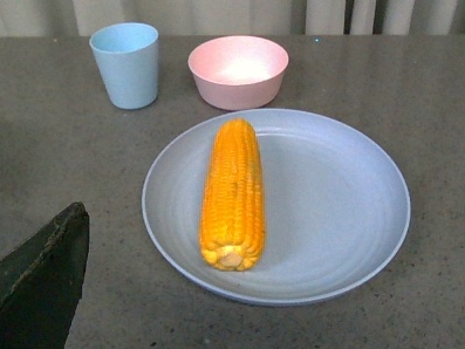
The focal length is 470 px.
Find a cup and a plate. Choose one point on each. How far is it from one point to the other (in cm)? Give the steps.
Cup: at (130, 68), depth ~ 50.5 cm
Plate: at (336, 191), depth ~ 42.1 cm
Offset across the image ~ 23.7 cm
Depth offset = 50.5 - 42.1 = 8.4 cm
Total distance = sqrt(offset across the image**2 + depth offset**2) = sqrt(23.7**2 + 8.4**2) = 25.1 cm
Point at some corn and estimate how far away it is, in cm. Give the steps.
Pixel: (232, 220)
Edges: (204, 194), (262, 194)
Size in pixels = 262 - 204 = 58 px
Real size ~ 4.6 cm
Depth = focal length * real size / size in pixels = 470 * 4.6 / 58 = 37.3 cm
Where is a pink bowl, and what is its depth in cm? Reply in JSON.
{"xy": [237, 70], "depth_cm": 59.8}
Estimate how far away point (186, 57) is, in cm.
65.0
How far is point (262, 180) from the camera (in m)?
0.40
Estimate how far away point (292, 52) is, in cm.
66.0
